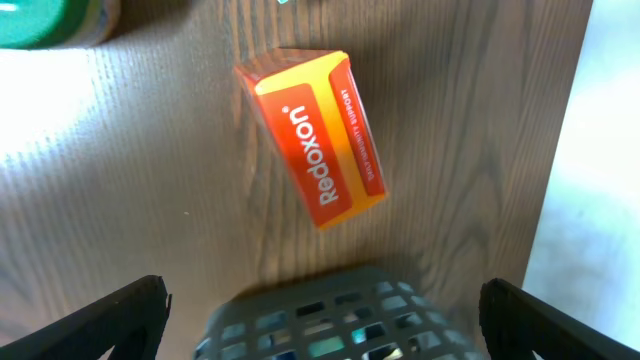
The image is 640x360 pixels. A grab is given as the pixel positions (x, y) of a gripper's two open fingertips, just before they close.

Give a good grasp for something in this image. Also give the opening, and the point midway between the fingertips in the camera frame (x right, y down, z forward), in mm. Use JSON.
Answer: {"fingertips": [[252, 156], [367, 106]], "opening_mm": 61, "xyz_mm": [-6, -24, 157]}

